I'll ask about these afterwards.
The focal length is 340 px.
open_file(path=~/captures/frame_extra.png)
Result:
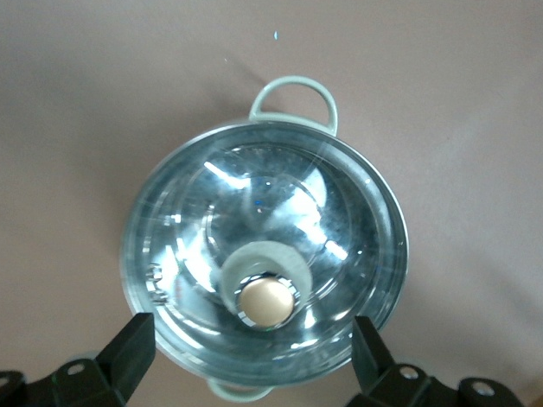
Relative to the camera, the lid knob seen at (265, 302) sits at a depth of 218 millimeters.
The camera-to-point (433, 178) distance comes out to 405 millimeters.
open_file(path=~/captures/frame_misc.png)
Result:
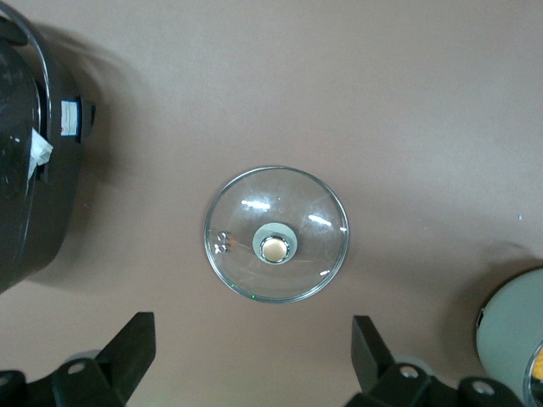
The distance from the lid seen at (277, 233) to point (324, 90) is 234 millimeters.
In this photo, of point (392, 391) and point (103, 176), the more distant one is point (103, 176).
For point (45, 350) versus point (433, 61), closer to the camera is point (433, 61).
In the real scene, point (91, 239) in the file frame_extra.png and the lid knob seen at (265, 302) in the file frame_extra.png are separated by 286 millimeters, point to point.
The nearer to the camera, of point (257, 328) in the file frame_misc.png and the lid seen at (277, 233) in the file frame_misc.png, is the lid seen at (277, 233) in the file frame_misc.png.
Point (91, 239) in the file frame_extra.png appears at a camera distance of 406 millimeters.
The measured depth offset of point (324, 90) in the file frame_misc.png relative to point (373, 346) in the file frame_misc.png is 396 millimeters.
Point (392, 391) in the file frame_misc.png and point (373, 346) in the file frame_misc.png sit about 27 millimeters from each other.
